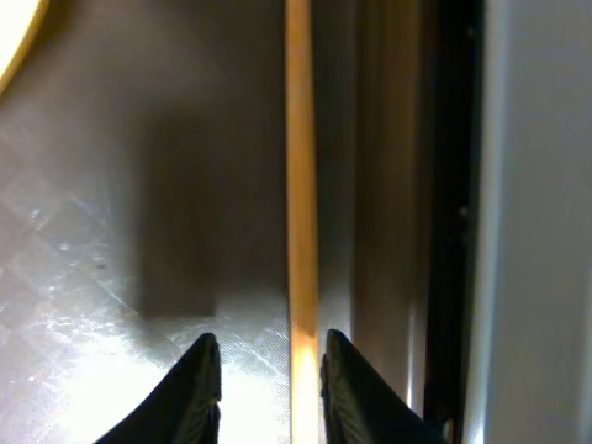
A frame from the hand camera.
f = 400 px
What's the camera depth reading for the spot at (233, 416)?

4.5 inches

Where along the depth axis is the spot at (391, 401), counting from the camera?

2.7 inches

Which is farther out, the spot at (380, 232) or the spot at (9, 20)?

the spot at (380, 232)

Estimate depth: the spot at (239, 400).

4.5 inches

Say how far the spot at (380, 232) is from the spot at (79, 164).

3.2 inches

